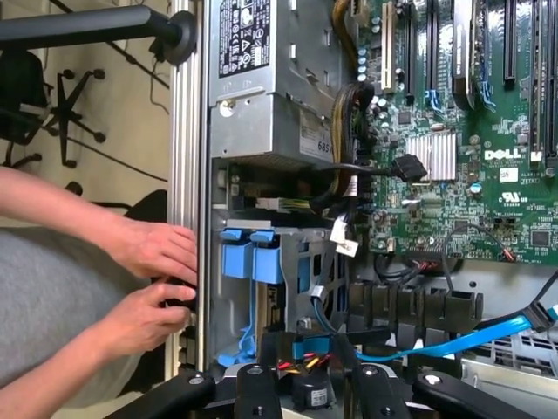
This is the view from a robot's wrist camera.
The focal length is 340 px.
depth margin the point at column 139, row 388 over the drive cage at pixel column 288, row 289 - 513 mm
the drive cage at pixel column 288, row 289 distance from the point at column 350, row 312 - 64 mm
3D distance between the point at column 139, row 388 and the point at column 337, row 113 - 781 mm
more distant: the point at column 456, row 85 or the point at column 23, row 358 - The point at column 23, row 358
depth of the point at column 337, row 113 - 290 mm
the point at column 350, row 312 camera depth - 291 mm
